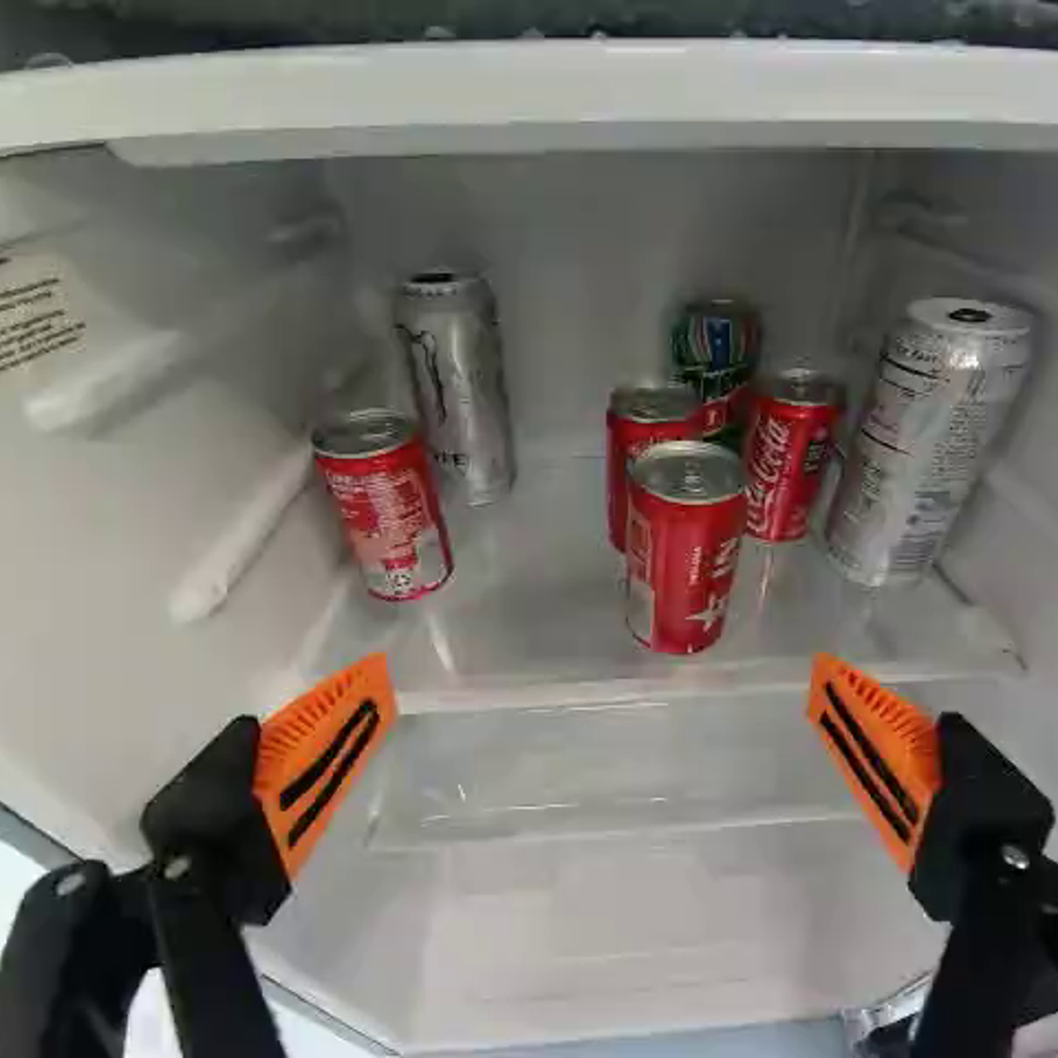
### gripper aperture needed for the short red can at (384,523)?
about 5.0 centimetres

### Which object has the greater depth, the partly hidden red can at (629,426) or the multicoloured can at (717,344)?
the multicoloured can

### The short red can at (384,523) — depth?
about 28.4 centimetres

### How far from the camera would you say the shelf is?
about 32.7 centimetres

